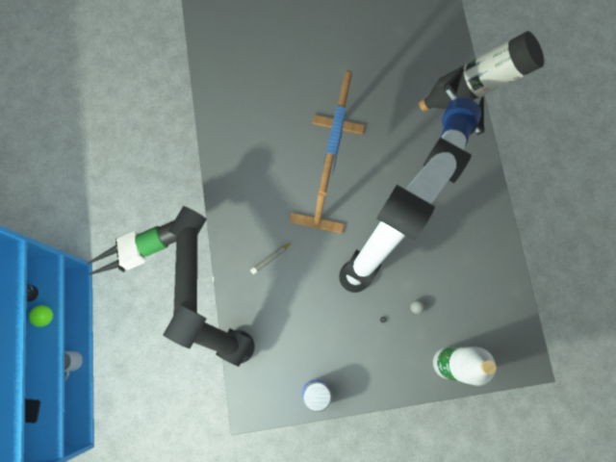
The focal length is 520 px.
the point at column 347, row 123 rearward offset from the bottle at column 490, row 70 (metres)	0.38
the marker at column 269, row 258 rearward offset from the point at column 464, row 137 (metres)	0.37
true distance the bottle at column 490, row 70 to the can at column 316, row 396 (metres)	0.90
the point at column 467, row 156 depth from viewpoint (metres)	1.07
